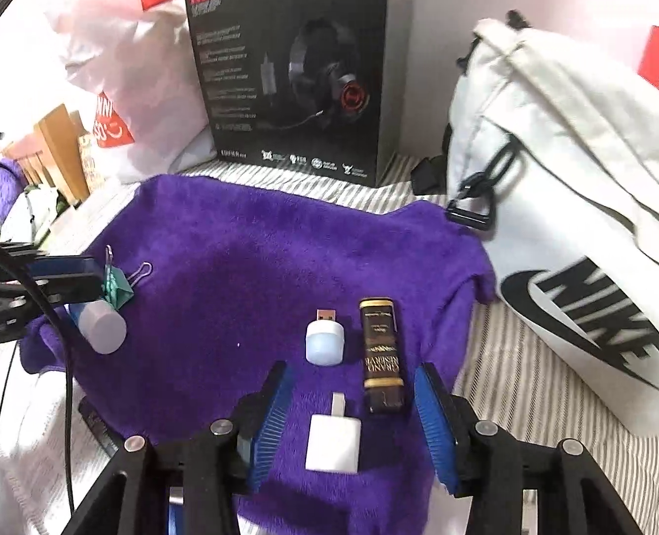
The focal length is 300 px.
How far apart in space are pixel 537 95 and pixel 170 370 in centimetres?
29.5

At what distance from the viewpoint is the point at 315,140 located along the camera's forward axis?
29.0cm

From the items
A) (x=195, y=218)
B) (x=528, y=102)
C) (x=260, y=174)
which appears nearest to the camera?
(x=528, y=102)

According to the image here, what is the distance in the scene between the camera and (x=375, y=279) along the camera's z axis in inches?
8.72

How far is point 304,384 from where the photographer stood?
0.177 m

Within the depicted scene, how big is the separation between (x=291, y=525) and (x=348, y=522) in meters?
0.031

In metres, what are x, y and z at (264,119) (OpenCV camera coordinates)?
(-0.071, -0.158, 0.291)

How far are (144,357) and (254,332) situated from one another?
0.092 meters

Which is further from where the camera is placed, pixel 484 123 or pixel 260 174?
pixel 260 174

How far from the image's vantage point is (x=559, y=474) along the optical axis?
0.150ft

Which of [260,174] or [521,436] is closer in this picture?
[521,436]

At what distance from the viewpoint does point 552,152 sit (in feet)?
0.427

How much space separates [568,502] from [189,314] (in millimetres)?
241

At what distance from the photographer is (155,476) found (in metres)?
0.057

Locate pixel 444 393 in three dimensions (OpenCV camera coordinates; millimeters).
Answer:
(38, 41, 89)

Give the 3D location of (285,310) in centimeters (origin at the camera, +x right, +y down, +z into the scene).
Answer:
(-3.1, 3.0, 21.2)

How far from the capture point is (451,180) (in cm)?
20.6

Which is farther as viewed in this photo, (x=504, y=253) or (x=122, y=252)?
(x=122, y=252)

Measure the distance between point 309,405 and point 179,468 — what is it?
0.115 metres

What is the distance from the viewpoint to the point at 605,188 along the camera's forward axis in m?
0.114

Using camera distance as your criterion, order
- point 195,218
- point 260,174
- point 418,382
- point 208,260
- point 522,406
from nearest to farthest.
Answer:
point 418,382 → point 522,406 → point 208,260 → point 195,218 → point 260,174

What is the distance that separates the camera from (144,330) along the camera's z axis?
0.680 feet

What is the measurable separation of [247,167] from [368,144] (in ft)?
0.519
